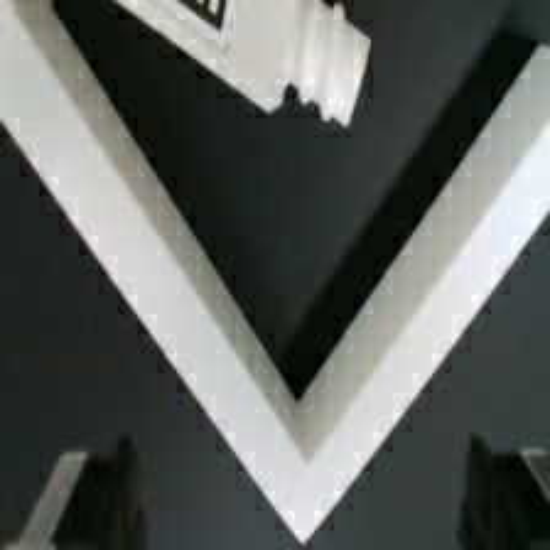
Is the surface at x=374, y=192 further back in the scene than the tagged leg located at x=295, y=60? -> yes
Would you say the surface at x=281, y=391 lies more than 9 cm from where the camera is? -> yes
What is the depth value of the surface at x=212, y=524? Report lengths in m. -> That's 0.217 m.
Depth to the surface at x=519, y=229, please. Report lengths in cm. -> Roughly 16.5 cm from the viewpoint.
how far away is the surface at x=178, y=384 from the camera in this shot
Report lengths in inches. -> Looks like 7.7 in.
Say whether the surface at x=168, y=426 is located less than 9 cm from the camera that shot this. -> no
